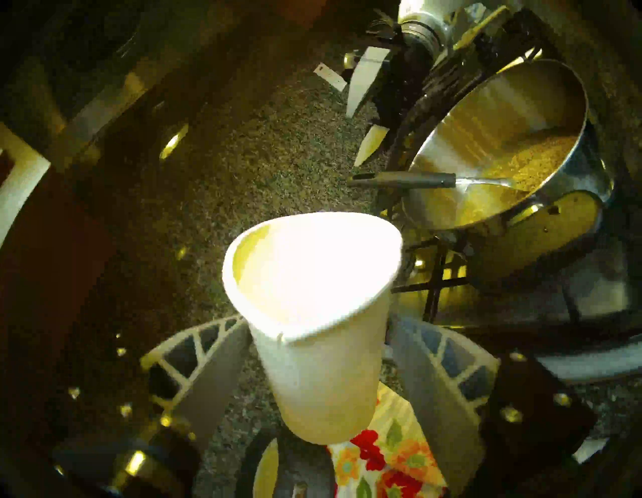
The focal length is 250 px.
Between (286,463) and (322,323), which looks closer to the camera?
(322,323)

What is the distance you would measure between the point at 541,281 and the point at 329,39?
3.381 ft

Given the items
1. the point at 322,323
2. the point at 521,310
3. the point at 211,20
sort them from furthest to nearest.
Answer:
the point at 211,20, the point at 521,310, the point at 322,323

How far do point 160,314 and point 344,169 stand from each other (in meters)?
0.57

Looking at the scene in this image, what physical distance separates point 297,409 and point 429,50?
403 millimetres

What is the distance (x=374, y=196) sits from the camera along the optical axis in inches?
26.72

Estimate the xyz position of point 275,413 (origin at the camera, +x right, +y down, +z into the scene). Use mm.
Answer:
(-90, 329, 461)

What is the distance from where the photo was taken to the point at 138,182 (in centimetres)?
44.1

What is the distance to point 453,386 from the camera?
65mm

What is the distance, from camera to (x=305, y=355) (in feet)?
0.25

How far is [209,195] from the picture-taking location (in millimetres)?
501

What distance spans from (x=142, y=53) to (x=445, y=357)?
0.68m

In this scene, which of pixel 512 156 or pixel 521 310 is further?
pixel 512 156

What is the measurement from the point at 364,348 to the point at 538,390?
5.3 cm

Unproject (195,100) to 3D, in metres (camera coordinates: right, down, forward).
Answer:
(-0.299, -0.358, 0.529)

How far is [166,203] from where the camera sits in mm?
459

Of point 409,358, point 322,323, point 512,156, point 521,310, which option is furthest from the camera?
point 512,156

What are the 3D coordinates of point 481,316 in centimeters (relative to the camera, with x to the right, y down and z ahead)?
(17.6, 7.2, 24.9)

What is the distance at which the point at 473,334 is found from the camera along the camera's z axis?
0.25 meters

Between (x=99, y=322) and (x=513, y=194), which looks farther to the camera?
(x=99, y=322)

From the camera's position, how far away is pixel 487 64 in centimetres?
45.1

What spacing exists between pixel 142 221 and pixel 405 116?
48.9cm

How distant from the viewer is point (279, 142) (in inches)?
23.86
